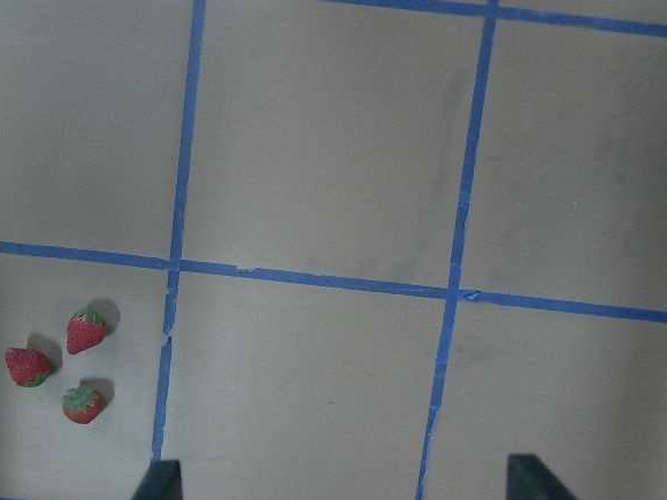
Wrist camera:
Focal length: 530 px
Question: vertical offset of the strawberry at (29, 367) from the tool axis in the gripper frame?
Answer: Down 0.047 metres.

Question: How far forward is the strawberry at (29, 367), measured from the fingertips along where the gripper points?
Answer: Roughly 0.282 metres.

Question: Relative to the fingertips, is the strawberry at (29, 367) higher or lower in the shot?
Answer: Higher.

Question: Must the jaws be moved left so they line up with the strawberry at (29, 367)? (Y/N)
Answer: Y

